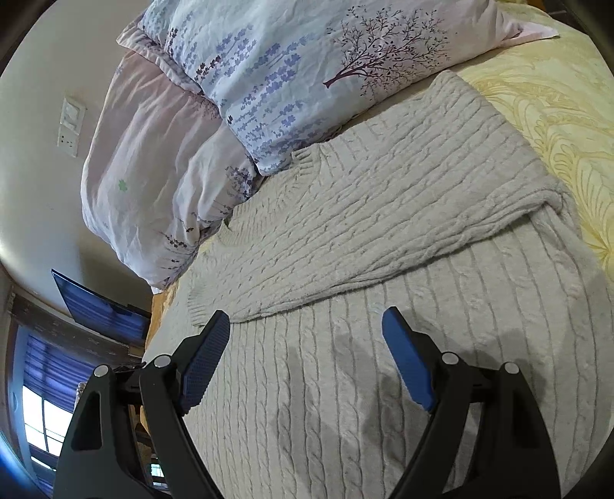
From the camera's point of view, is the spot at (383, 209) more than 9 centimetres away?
Yes.
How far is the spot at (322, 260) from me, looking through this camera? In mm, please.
181 millimetres.
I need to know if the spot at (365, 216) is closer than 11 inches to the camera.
Yes.
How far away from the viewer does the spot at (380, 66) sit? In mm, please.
168 millimetres.
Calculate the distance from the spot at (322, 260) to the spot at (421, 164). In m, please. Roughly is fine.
0.10 metres.
